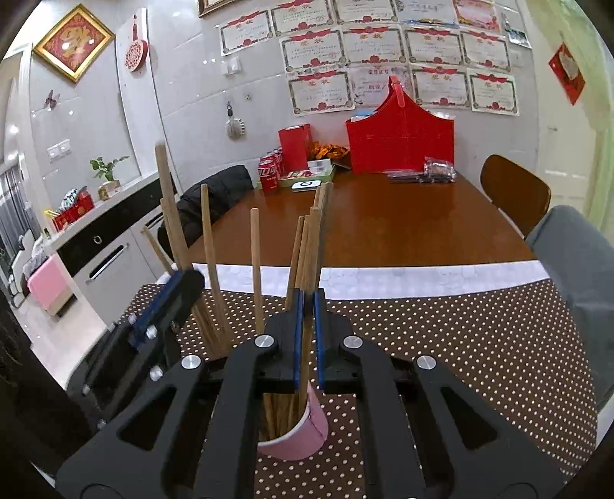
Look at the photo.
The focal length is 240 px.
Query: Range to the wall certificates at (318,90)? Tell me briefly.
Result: I'd estimate 90.0cm.
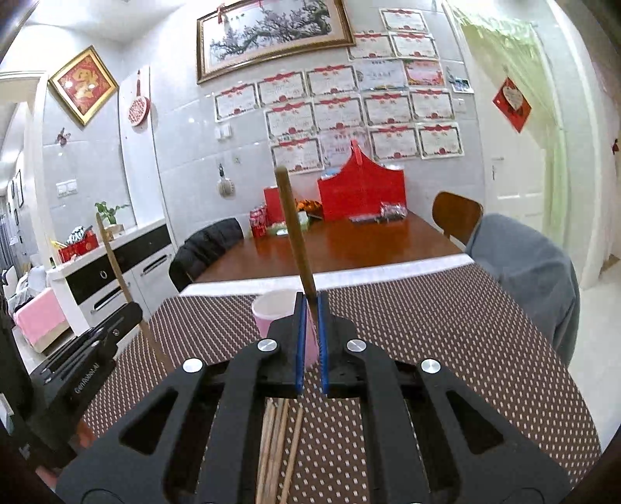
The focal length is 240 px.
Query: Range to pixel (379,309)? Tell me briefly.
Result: I'd estimate 43.4cm.
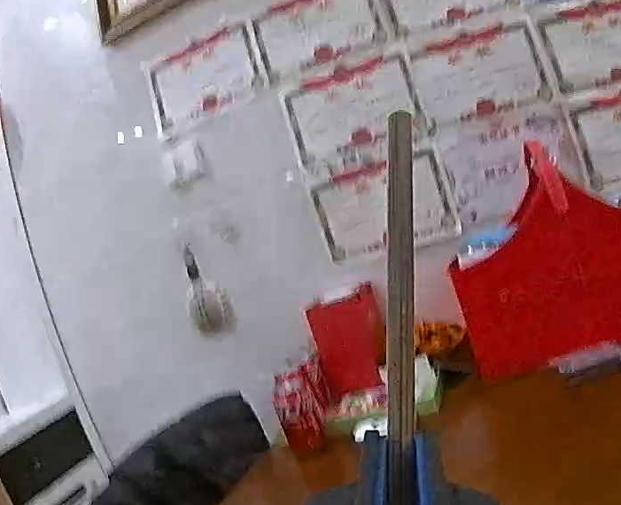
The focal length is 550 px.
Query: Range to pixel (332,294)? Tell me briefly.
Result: I'd estimate 114.9cm.
